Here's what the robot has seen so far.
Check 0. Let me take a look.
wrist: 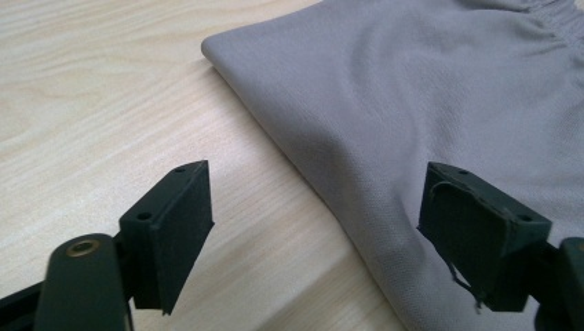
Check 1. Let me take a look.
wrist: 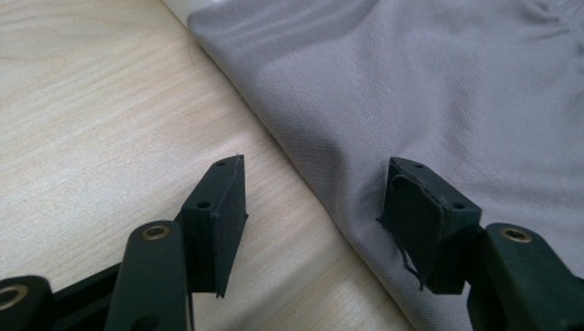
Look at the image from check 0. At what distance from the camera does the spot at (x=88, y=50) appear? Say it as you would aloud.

fifteen centimetres

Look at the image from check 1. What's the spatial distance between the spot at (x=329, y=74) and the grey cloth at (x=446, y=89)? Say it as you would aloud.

six centimetres

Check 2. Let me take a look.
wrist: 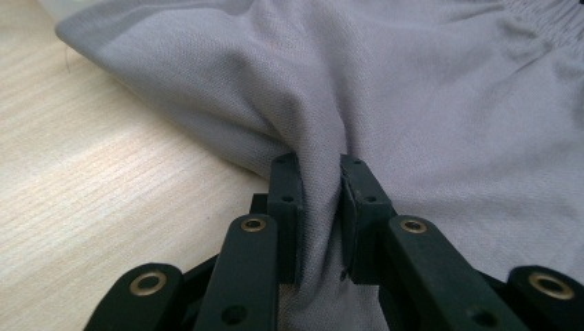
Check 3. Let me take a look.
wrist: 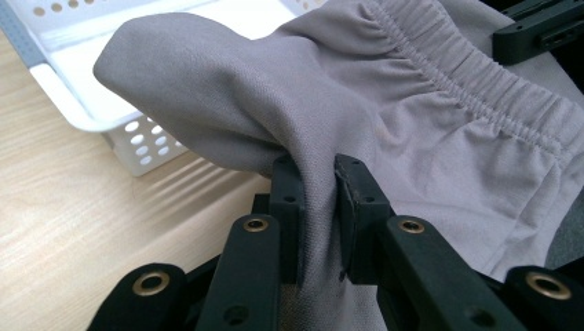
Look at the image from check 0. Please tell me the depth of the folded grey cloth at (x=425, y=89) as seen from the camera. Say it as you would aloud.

fifteen centimetres

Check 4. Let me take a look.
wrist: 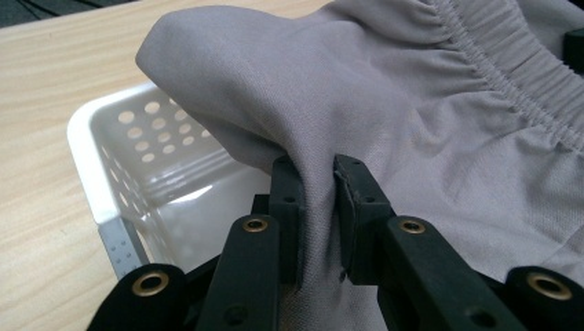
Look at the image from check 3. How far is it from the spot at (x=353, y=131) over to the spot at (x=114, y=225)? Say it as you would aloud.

nineteen centimetres

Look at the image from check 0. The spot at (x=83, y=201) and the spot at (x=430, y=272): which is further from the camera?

the spot at (x=83, y=201)

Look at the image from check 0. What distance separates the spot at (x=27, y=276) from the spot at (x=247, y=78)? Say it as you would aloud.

eleven centimetres

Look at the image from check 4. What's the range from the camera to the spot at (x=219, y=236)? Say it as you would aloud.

twenty-two centimetres

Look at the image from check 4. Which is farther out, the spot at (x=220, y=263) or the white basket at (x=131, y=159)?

the white basket at (x=131, y=159)

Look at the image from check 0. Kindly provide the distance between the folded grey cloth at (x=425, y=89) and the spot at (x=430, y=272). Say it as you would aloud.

nine centimetres

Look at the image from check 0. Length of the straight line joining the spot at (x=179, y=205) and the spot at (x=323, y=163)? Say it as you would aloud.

seven centimetres

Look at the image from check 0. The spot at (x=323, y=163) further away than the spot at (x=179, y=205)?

yes

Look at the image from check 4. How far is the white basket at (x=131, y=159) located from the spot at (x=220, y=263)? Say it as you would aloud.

seventeen centimetres

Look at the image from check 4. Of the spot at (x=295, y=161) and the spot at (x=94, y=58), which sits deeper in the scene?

the spot at (x=94, y=58)

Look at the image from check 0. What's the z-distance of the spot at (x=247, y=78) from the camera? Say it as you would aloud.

fourteen centimetres

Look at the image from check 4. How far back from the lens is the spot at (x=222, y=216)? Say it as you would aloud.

twenty-two centimetres

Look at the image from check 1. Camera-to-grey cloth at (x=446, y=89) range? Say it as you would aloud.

twelve centimetres

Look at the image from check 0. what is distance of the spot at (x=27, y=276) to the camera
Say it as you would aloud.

eleven centimetres

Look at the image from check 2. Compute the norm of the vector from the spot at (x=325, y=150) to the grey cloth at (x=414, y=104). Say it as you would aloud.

four centimetres

